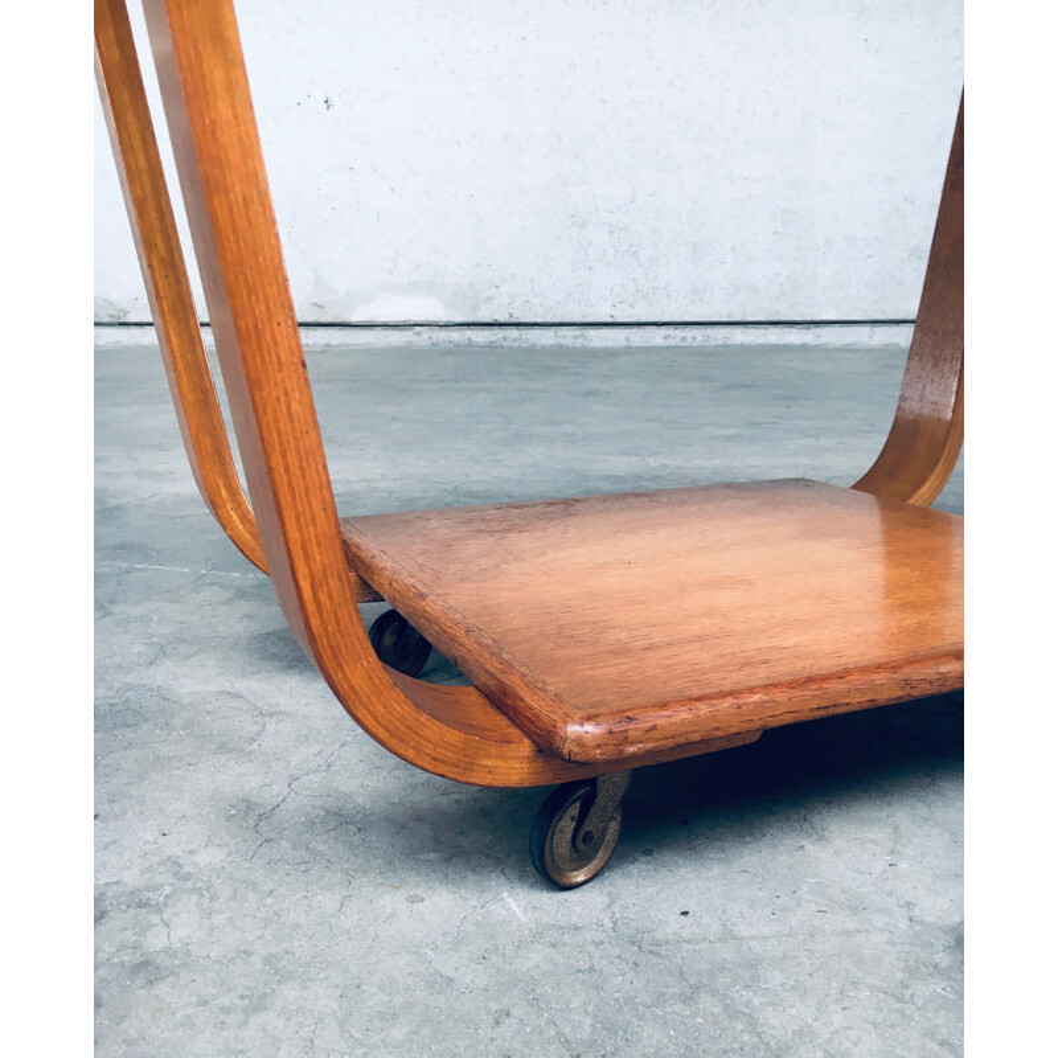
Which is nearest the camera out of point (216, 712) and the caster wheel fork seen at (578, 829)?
The caster wheel fork seen at (578, 829)
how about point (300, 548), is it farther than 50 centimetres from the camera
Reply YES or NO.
YES
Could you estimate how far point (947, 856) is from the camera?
Approx. 86.2 centimetres
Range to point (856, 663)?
Approx. 83.1 centimetres
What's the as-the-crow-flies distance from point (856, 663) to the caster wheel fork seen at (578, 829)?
Approx. 15.9 centimetres
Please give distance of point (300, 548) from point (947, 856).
Approx. 36.6 centimetres
